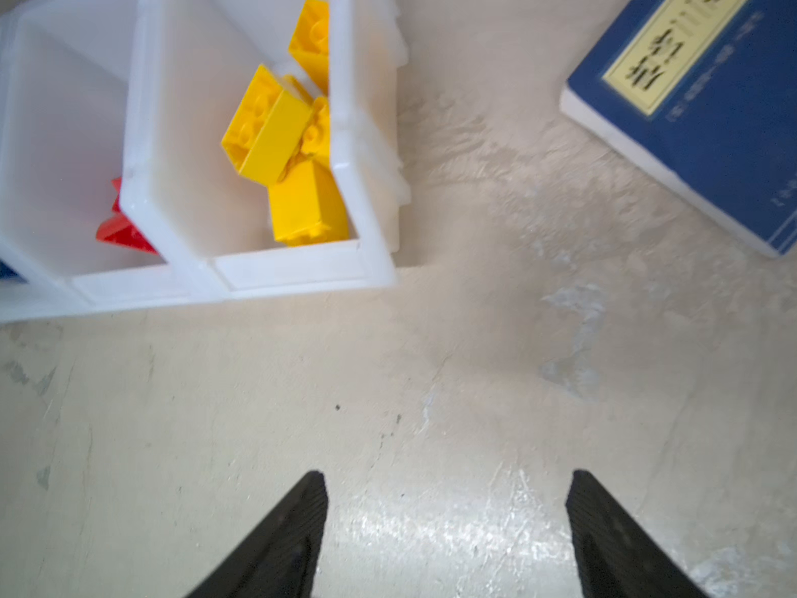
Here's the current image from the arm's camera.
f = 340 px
> After a pan to centre the dark blue book at (752, 98) that stops halfway, on which side of centre does the dark blue book at (752, 98) remain, right or left?
right
> If the dark blue book at (752, 98) were pushed sideways until it fit snugly against the small yellow lego at (272, 117), which way would it travel in the photo, left or right?
left
> Would tapping the small yellow lego at (272, 117) from the right move it closer to the middle of the image?
no
